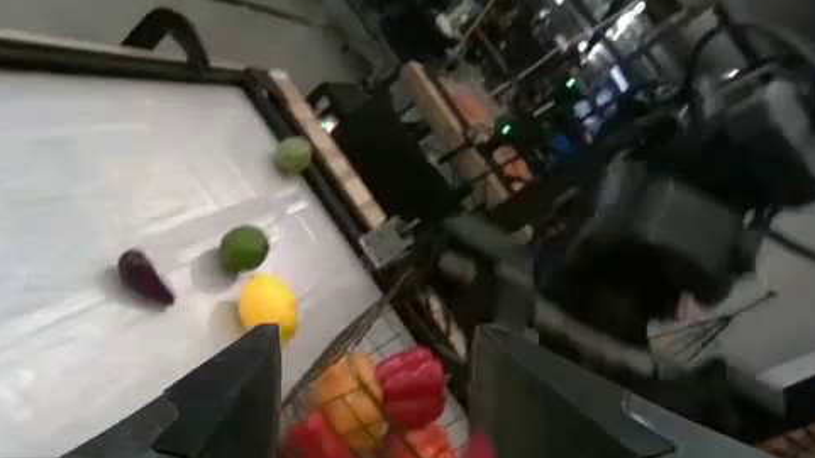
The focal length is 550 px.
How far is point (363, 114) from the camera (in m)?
2.14
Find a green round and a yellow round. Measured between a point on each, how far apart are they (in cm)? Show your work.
Green round: at (241, 248), depth ≈ 52.8 cm
Yellow round: at (266, 306), depth ≈ 49.9 cm
Gap in the image plane ≈ 5.9 cm
Depth gap = 52.8 - 49.9 = 2.9 cm
Distance = √(gap in the image plane² + depth gap²) = √(5.9² + 2.9²) = 6.6 cm
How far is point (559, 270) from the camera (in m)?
0.30
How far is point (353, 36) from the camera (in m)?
4.64
